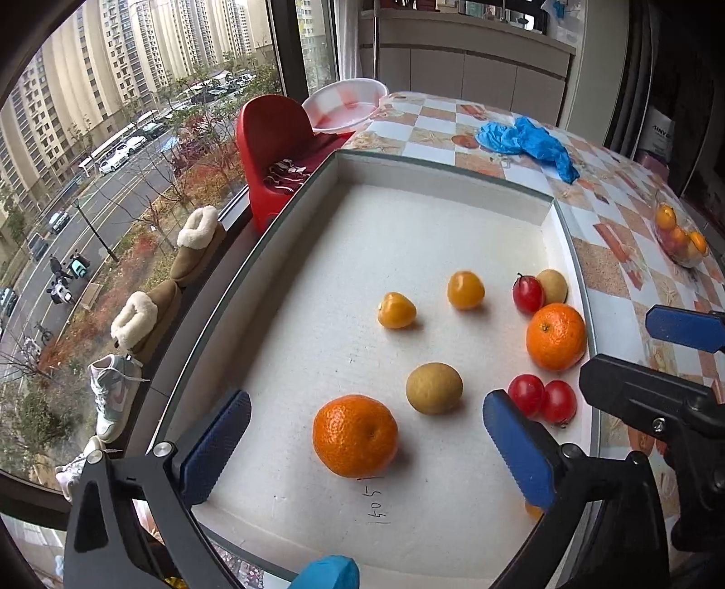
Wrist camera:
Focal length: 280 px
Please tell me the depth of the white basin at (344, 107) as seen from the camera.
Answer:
104.1 centimeters
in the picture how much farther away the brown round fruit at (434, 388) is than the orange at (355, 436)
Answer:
2.1 centimeters
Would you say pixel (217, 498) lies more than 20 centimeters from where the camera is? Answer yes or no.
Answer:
no
